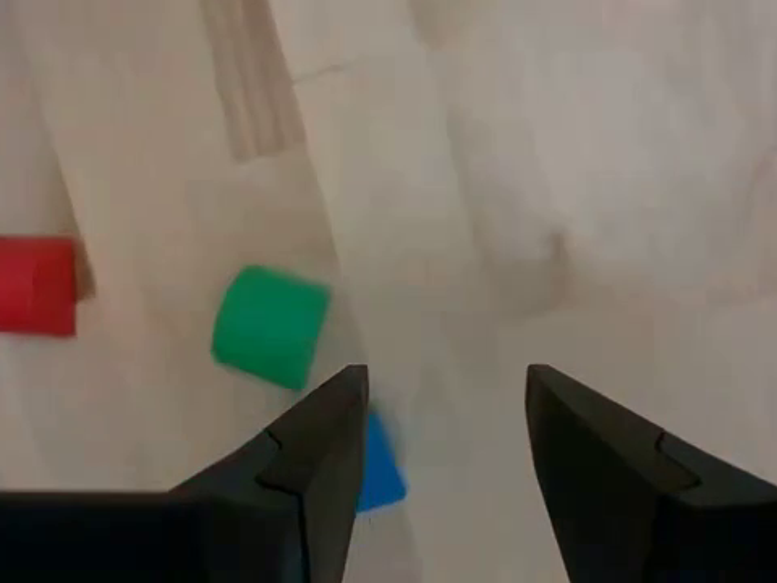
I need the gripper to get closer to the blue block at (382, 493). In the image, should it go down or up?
down

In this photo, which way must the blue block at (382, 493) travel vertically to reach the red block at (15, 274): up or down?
up

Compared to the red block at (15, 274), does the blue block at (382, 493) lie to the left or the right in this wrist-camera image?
right

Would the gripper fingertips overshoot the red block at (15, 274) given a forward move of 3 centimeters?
No.

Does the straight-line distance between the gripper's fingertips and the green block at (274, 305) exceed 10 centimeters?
No.

